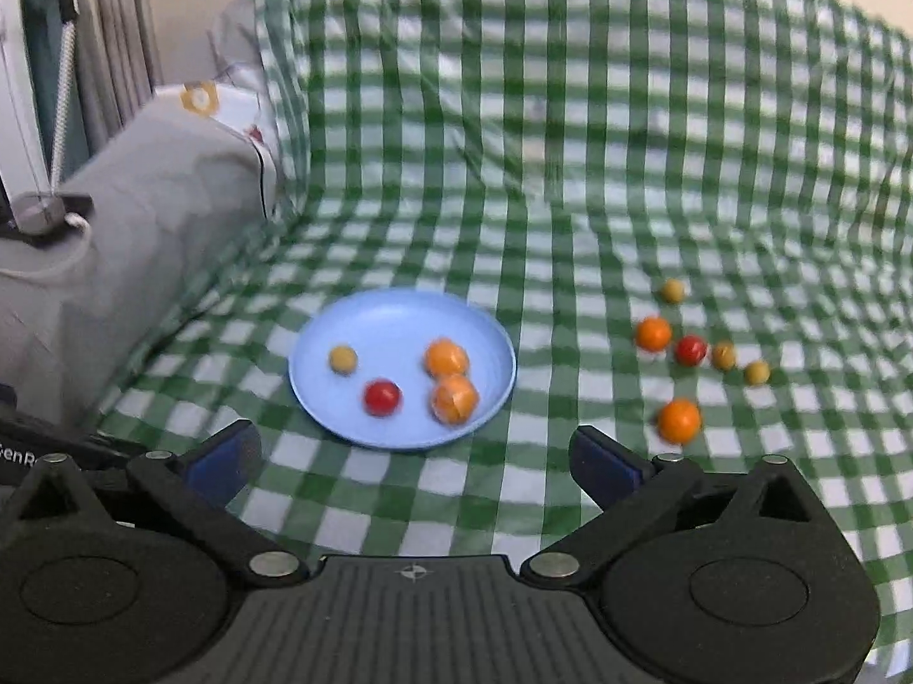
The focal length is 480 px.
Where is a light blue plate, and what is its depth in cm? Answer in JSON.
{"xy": [407, 309], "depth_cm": 48.6}
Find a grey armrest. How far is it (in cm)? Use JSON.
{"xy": [102, 246], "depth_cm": 37.8}
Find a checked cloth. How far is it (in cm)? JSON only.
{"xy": [610, 144], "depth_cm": 60.6}
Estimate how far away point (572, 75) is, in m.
0.57
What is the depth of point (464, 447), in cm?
36.1
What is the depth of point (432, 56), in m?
0.61
